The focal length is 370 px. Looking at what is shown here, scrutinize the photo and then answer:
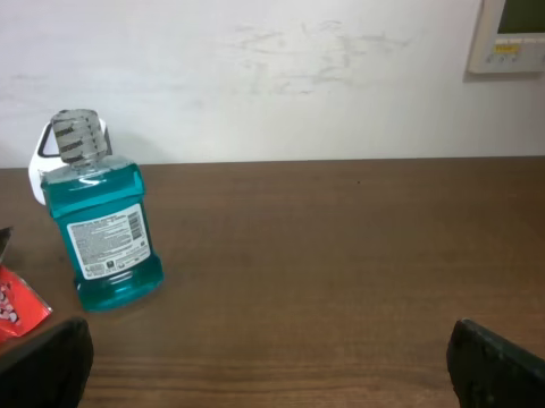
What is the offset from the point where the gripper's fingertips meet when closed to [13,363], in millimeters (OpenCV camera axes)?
(-47, -5, -28)

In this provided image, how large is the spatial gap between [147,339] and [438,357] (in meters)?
0.237

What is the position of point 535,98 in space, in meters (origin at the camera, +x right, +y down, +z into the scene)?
(0.427, -0.173, 0.598)

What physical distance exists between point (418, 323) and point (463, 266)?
4.18 inches

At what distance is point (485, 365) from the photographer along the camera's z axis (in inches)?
3.13

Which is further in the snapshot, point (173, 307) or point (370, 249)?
point (370, 249)

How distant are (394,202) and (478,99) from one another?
251 mm

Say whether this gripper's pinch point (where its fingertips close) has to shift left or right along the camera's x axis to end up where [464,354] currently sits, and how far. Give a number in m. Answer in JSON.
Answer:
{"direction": "right", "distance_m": 0.047}

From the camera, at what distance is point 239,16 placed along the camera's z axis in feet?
1.716

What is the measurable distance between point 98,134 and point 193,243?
0.592 feet

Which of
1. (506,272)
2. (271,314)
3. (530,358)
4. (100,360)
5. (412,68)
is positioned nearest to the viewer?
(530,358)

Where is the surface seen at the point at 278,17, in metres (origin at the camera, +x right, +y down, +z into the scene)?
(0.009, -0.268, 0.526)

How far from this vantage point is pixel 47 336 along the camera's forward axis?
78 mm

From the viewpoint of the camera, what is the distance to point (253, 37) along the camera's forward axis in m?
0.539

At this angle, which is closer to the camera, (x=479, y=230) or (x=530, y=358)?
(x=530, y=358)

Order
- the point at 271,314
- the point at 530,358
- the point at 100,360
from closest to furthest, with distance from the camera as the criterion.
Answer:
the point at 530,358, the point at 100,360, the point at 271,314

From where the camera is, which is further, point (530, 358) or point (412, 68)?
point (412, 68)

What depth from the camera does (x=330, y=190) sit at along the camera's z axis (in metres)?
0.539

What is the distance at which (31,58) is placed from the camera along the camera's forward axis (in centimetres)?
54.2

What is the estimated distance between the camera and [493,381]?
7.7 cm

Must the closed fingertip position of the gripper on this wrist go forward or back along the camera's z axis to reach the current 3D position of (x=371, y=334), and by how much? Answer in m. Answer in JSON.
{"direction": "forward", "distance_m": 0.215}

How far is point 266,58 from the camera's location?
1.818 feet

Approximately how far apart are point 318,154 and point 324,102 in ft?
0.297

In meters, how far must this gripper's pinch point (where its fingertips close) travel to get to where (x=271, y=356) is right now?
0.215

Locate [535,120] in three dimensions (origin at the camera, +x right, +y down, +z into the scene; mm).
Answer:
(442, -141, 619)

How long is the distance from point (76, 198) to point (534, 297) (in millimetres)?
414

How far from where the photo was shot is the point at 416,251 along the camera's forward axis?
0.412 meters
